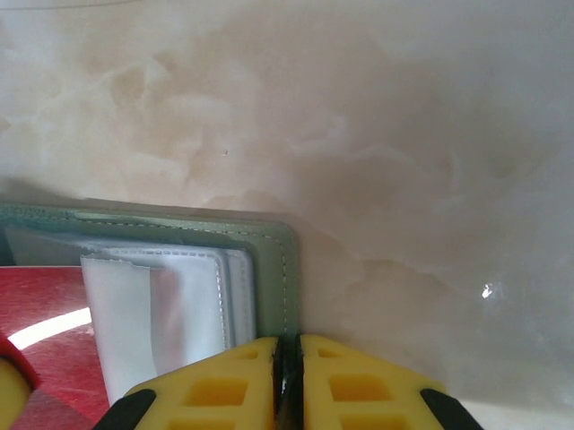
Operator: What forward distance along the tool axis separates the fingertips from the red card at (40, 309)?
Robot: 1.2 centimetres.
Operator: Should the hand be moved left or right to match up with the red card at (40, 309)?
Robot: Left.
